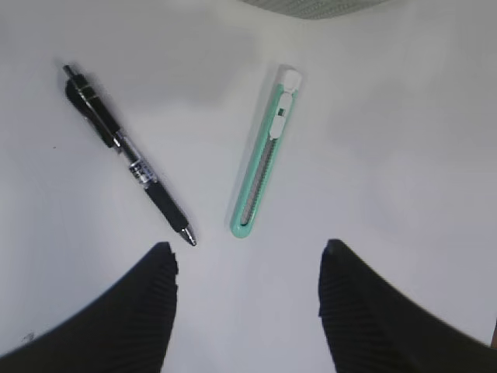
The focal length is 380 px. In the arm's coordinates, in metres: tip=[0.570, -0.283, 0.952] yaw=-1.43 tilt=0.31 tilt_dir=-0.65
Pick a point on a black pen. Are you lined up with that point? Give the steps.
Black pen: at (80, 92)
Spot straight below the gripper: (192, 161)
Gap right in the image ≈ -0.070 m
Gap up in the image ≈ 0.047 m
Image right, in the arm's axes = (cos(yaw), sin(yaw)) = (cos(-1.43), sin(-1.43)) = (0.140, -0.990)
Image up, in the arm's axes = (-sin(yaw), cos(yaw)) = (0.990, 0.140)
Move = gap right × image right + gap up × image up = -0.070 × (0.140, -0.990) + 0.047 × (0.990, 0.140) = (0.037, 0.076) m
Goal = tip + move = (0.570, -0.283) + (0.037, 0.076) = (0.607, -0.207) m
Length of the move = √(0.037² + 0.076²) = 0.085 m
Lined up (within 0.02 m)? 0.085 ≥ 0.02, so no
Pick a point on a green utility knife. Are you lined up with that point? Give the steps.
Green utility knife: at (289, 79)
Spot straight below the gripper: (192, 161)
Gap right in the image ≈ 0.070 m
Gap up in the image ≈ 0.057 m
Image right, in the arm's axes = (cos(yaw), sin(yaw)) = (cos(-1.43), sin(-1.43)) = (0.140, -0.990)
Image up, in the arm's axes = (-sin(yaw), cos(yaw)) = (0.990, 0.140)
Move = gap right × image right + gap up × image up = 0.070 × (0.140, -0.990) + 0.057 × (0.990, 0.140) = (0.066, -0.061) m
Goal = tip + move = (0.570, -0.283) + (0.066, -0.061) = (0.636, -0.344) m
Length of the move = √(0.066² + (-0.061)²) = 0.090 m
Lined up (within 0.02 m)? 0.090 ≥ 0.02, so no
